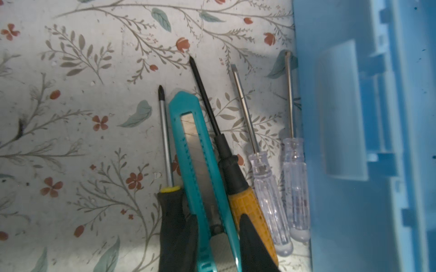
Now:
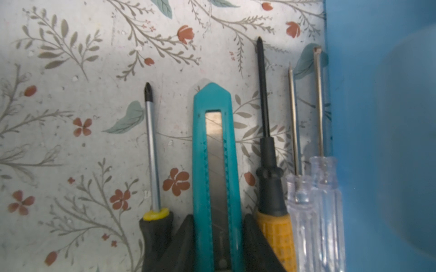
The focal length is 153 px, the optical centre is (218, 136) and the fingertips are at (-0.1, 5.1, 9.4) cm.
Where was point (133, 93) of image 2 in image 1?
[141, 93]
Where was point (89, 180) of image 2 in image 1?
[107, 166]
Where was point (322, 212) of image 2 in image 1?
[292, 180]
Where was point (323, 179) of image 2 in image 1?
[293, 155]
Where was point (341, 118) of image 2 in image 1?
[306, 107]
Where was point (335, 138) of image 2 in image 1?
[303, 123]
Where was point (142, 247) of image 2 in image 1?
[155, 217]
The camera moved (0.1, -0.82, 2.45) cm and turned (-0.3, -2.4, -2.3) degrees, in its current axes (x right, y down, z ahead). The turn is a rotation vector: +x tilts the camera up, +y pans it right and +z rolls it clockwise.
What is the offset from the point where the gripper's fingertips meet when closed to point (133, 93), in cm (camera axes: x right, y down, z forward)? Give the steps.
In image 1: (141, 93)
Lens distortion: small
Corrected for the turn = (141, 93) rotated by (0.3, 2.4, 2.3) degrees = (151, 90)
Parallax in x = 151 - 133 = 18 px
Pixels from centre = 151 - 218 = -67 px
Depth = (focal length * move right - pixels from centre * move ahead) / parallax = (153 * 0.1 - (-67) * 2.45) / 18 = (15.3 - (-164.15)) / 18 = 179.45 / 18 = 10.0 cm
Right of the camera ≈ -5.5 cm
Down from the camera ≈ -2.6 cm
From the fingertips = (right, down, depth) - fingertips = (-5.5, -2.6, 10.0) - (-0.1, 5.1, 9.4) = (-5.4, -7.7, 0.6) cm
Between the fingers? no
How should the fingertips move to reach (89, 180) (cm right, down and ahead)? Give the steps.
In image 1: (107, 166)
Lens distortion: small
Corrected for the turn = (107, 166) rotated by (0.3, 2.4, 2.3) degrees = (116, 160)
Parallax in x = 116 - 89 = 27 px
Pixels from centre = 116 - 218 = -102 px
Depth = (focal length * move right - pixels from centre * move ahead) / parallax = (153 * 0.1 - (-102) * 2.45) / 27 = (15.3 - (-249.9)) / 27 = 265.2 / 27 = 9.8 cm
Right of the camera = (x - centre x) * depth / focal length = (89 - 218) * 9.8 / 153 = -8.3 cm
Down from the camera = (y - centre y) * depth / focal length = (180 - 136) * 9.8 / 153 = 2.8 cm
From the fingertips = (right, down, depth) - fingertips = (-8.3, 2.8, 9.8) - (-0.1, 5.1, 9.4) = (-8.2, -2.3, 0.4) cm
Between the fingers? no
